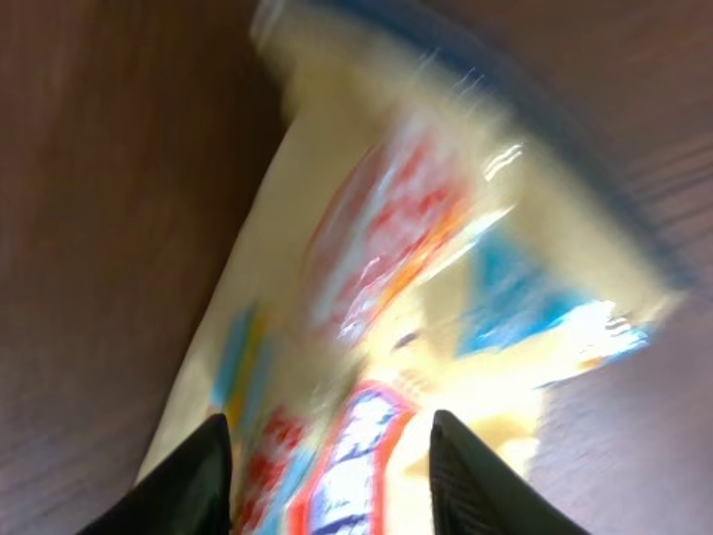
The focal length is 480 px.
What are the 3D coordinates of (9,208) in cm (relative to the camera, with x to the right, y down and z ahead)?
(-8.0, -1.4, 10.7)

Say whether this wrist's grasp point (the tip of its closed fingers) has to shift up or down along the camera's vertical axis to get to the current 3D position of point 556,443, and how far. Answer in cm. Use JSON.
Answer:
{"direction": "down", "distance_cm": 3.2}

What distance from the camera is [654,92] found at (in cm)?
17.3

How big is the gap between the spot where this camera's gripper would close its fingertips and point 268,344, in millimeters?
24

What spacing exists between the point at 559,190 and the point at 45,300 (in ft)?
0.51

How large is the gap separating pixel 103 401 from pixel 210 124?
3.02 inches

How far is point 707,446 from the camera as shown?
8.58 inches

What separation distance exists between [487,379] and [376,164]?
7.1 centimetres

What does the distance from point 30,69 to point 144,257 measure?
49 mm

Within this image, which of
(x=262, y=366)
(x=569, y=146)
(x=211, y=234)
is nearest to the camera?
(x=262, y=366)

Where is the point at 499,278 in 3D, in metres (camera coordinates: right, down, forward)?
(0.040, 0.003, 0.138)

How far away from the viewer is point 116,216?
0.379 feet

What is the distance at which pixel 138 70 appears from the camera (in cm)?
11.2

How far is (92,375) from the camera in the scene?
11.9 cm

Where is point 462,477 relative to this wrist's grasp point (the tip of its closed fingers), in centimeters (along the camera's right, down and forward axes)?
(2.1, -0.2, -2.2)

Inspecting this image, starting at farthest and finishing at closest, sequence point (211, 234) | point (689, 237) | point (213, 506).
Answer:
point (689, 237)
point (211, 234)
point (213, 506)

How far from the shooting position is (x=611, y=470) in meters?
0.20

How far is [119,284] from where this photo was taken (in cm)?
11.8

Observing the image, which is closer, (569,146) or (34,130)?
(34,130)

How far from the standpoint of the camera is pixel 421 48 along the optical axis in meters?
0.14

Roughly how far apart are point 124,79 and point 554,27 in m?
0.13

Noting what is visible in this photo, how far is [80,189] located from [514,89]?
0.417ft

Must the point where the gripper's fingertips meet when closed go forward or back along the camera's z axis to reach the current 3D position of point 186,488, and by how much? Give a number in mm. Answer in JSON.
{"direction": "back", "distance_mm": 28}

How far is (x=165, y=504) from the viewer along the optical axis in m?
0.06

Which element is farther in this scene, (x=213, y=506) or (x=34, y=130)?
(x=34, y=130)

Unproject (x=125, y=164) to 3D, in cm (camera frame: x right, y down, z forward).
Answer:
(-5.6, -2.5, 11.4)

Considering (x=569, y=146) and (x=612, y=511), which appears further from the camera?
(x=612, y=511)
